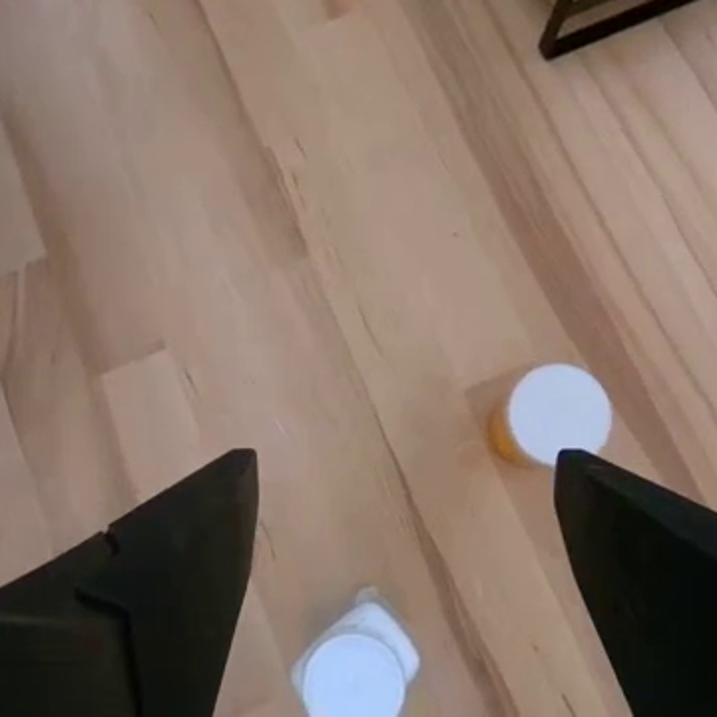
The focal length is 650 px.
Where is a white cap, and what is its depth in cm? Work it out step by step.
Location: (560, 405)
Edges: (510, 428), (606, 396)
Apparent size = √((606 - 510)² + (428 - 396)²) = 101 px
True size ≈ 4.5 cm
Depth = focal length × true size / apparent size = 650 × 4.5 / 101 = 29.0 cm
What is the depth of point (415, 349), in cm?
35.8
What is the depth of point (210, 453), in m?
0.348
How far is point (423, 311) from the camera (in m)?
0.363
